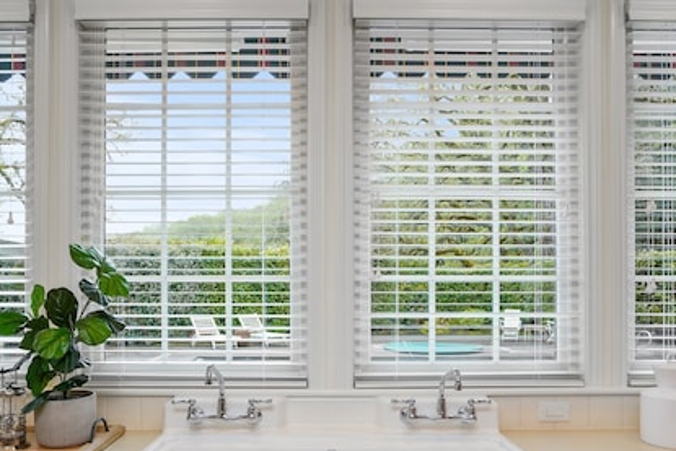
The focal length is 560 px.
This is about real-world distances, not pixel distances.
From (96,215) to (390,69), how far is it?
1.20m

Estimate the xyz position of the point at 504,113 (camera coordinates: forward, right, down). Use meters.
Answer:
(2.11, 0.61, -0.41)

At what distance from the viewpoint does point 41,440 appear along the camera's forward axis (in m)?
1.70

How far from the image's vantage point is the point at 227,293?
2058 mm

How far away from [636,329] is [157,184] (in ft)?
6.03

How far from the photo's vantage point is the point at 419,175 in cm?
206

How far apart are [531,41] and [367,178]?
781mm

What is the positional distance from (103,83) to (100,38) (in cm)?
16

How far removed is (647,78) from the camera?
6.94 feet

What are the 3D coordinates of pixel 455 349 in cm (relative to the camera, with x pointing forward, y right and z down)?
(204, 43, 46)

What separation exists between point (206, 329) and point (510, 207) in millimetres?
1207

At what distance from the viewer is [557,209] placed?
2.08m

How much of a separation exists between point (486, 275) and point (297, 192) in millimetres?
756

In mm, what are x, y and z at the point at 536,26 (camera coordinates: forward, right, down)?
(2132, 730, -724)

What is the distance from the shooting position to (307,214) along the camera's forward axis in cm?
205

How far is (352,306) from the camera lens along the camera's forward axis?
200 cm

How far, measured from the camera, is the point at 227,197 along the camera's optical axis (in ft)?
6.82

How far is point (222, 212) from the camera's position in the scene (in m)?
2.08
